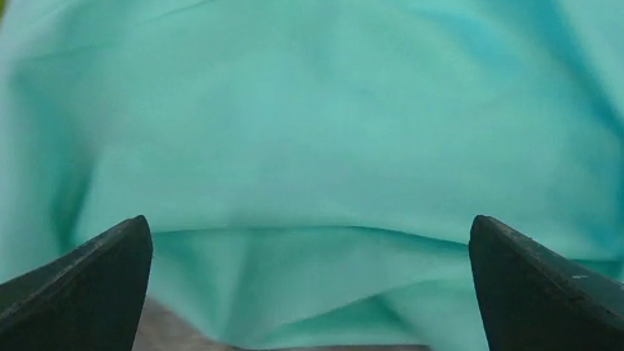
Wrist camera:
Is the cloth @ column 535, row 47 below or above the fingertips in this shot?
Above.
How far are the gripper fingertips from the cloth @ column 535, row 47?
17.6cm.
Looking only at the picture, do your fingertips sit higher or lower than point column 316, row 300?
Higher.
